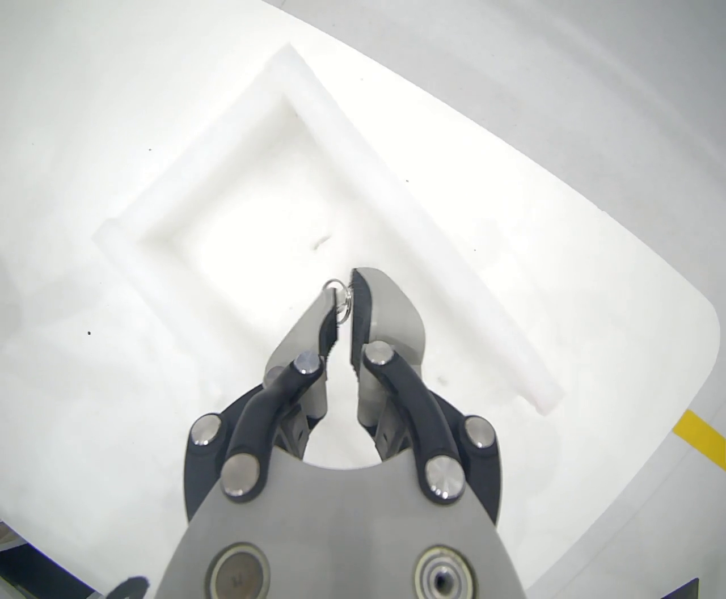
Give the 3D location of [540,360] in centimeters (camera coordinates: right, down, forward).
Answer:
(14.3, 5.3, 19.8)

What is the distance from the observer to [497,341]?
0.616 feet

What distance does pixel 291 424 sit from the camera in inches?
3.03

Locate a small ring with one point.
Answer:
(341, 304)

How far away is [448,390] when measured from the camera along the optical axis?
19.8cm

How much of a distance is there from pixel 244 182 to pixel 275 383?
6.41 inches

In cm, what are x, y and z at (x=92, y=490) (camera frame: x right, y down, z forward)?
(-24.9, 19.3, 23.9)

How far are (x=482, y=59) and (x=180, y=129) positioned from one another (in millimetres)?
907

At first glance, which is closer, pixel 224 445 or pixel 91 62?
pixel 224 445

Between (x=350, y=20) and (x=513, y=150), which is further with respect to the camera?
(x=350, y=20)

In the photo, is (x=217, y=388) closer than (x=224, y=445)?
No

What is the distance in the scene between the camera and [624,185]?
0.75 meters

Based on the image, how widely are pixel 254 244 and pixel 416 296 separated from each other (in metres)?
0.12

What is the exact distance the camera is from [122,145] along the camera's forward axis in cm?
19.4

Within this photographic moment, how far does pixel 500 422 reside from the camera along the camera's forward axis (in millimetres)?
202

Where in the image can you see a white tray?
(363, 153)

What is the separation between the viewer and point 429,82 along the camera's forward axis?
73.3 cm

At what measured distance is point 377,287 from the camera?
0.11 metres

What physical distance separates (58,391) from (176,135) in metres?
0.25
